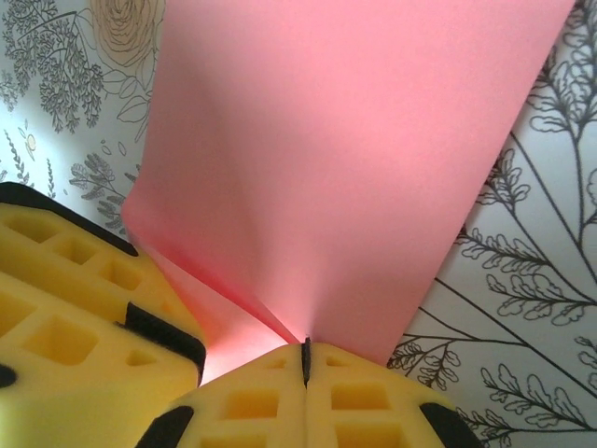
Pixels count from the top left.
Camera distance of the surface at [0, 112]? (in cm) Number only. 17.8
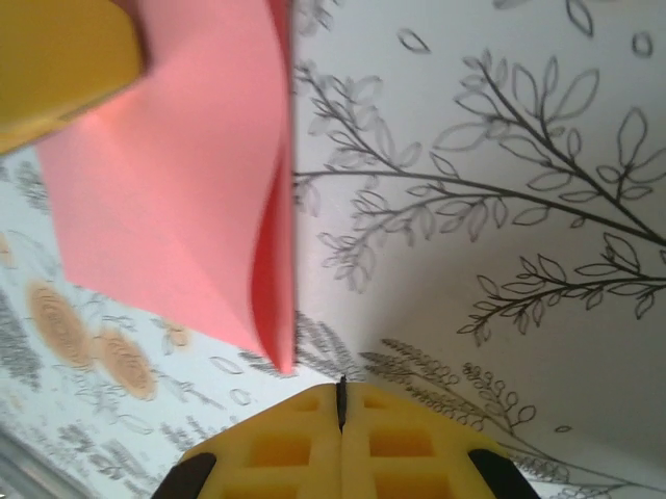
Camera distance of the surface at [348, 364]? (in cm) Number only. 10.0
